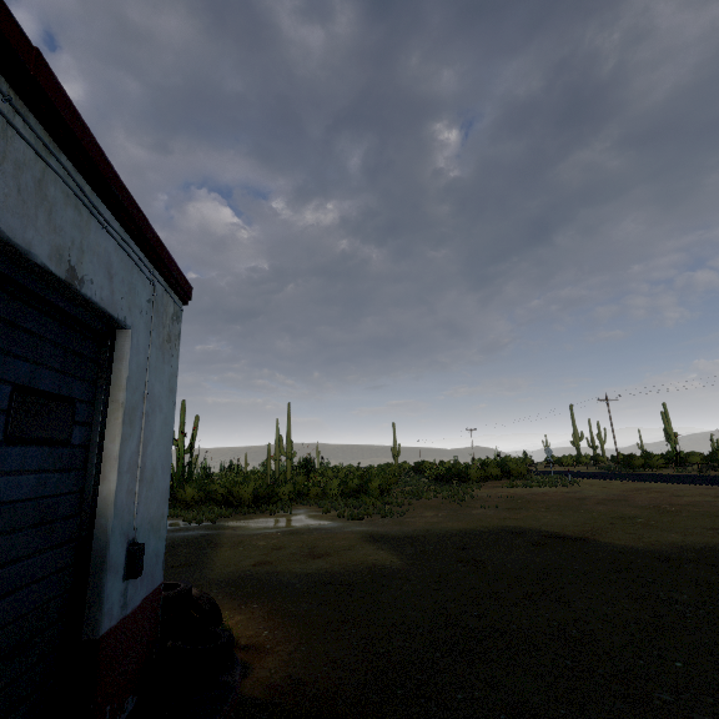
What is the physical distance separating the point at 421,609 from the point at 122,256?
6.23 m

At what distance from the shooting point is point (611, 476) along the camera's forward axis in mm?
34049

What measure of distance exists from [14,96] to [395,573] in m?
8.81

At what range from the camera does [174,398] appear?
4.60 metres

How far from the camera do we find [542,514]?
15940mm

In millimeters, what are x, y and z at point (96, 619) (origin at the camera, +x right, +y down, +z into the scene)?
(-1950, 1923, 2906)

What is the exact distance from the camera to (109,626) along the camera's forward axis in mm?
3046

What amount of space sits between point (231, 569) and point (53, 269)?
872 centimetres

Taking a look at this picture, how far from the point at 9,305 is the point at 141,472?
1994mm

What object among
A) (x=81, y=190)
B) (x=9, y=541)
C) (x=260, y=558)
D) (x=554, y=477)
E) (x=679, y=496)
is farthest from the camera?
(x=554, y=477)

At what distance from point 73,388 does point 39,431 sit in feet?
1.46

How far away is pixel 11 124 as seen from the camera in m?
1.98

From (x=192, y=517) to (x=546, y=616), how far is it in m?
17.5

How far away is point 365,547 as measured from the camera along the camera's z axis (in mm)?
10864

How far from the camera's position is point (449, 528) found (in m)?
13.6

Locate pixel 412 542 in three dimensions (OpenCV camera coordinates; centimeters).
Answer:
(147, 517, 1145)

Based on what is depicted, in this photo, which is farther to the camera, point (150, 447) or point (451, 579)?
point (451, 579)

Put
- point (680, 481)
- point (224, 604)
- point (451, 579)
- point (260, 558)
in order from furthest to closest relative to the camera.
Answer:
point (680, 481)
point (260, 558)
point (451, 579)
point (224, 604)

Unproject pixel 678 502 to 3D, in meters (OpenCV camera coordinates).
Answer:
(13.16, 5.90, 17.17)

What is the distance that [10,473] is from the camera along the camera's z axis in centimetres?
223

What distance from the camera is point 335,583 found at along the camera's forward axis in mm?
7650

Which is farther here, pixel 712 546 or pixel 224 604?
pixel 712 546
